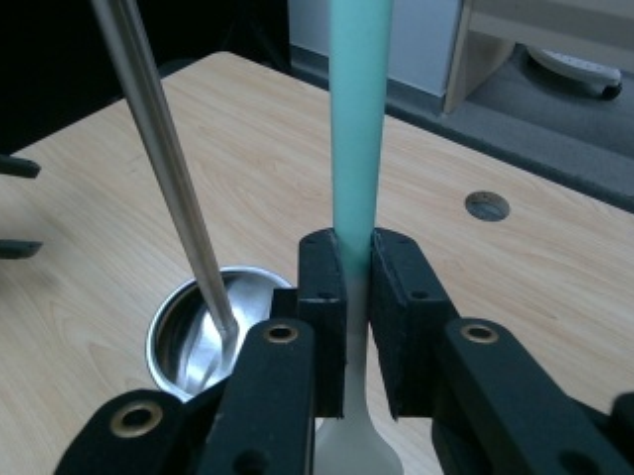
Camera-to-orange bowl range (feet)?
This image doesn't seem to have an orange bowl in it.
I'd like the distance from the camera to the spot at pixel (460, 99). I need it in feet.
Depth: 5.5 feet.
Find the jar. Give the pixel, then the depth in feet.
The camera can't see the jar from here.
